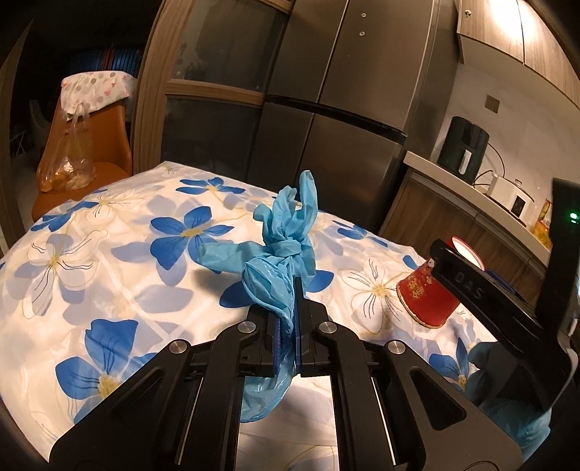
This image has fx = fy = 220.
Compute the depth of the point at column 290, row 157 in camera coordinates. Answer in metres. 0.921 metres.
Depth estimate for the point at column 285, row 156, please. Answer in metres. 0.943 metres.
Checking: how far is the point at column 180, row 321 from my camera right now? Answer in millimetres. 131 millimetres.
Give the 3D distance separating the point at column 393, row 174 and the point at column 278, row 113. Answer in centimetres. 58.1 centimetres.
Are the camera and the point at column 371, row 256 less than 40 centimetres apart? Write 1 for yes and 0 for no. 1
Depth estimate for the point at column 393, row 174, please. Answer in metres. 0.695 metres.
